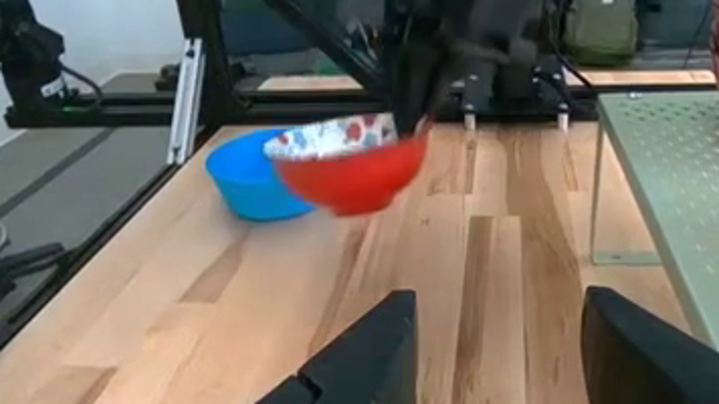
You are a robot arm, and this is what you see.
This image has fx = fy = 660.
The estimated depth of the spot at (514, 122) from the camera is 75.5 cm.
The camera is separated from the spot at (683, 35) by 348.1 cm.
From the lens, the spot at (435, 293) is about 48.4 cm away.
